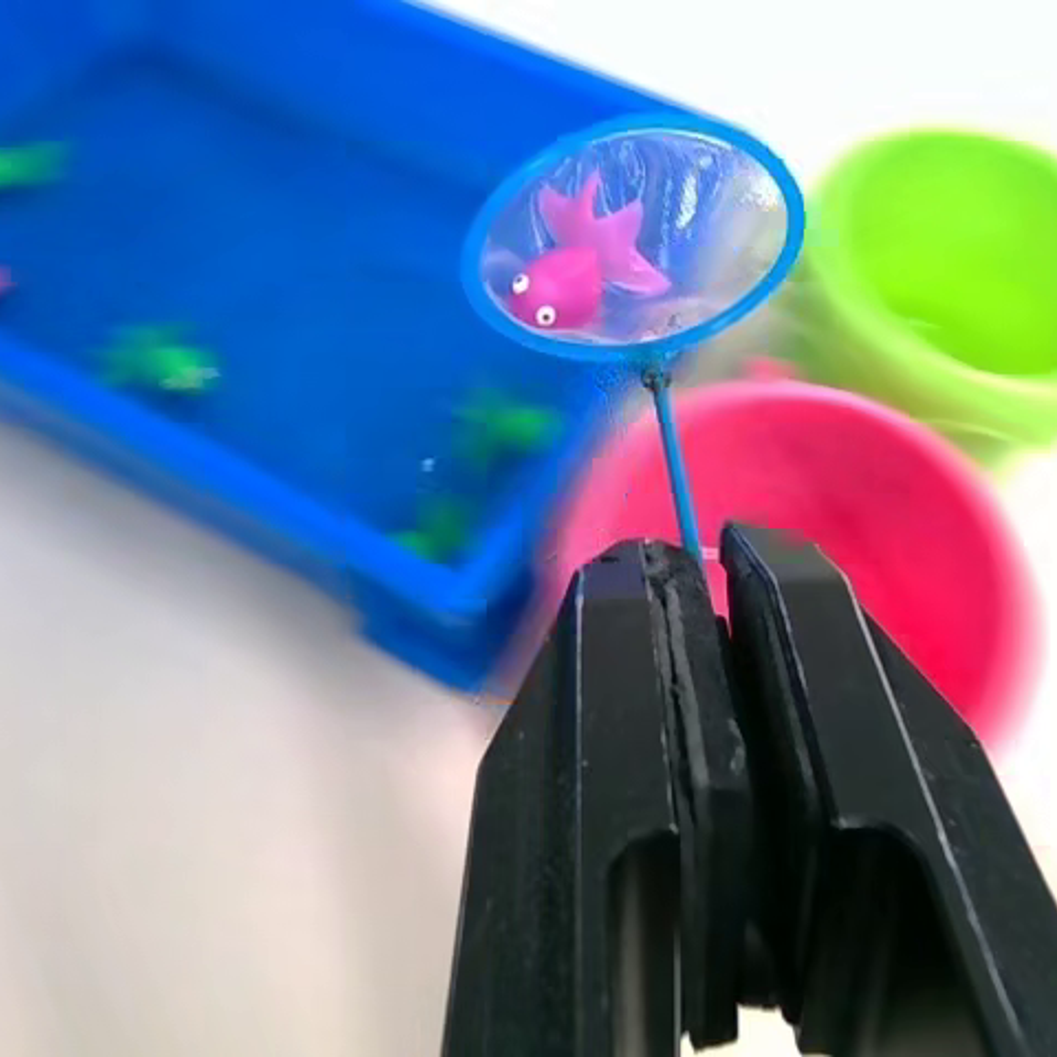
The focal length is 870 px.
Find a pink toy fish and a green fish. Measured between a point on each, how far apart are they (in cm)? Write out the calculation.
Pink toy fish: pixel (556, 296), depth ≈ 18.4 cm
Green fish: pixel (150, 357), depth ≈ 29.1 cm
Difference across the image ≈ 14.7 cm
Depth difference = 29.1 - 18.4 = 10.7 cm
Straight-line distance = √(difference across the image² + depth difference²) = √(14.7² + 10.7²) = 18.2 cm
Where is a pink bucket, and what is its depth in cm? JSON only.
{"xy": [820, 463], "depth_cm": 23.5}
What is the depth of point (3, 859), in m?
0.24
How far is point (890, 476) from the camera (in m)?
0.23
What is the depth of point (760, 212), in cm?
18.1
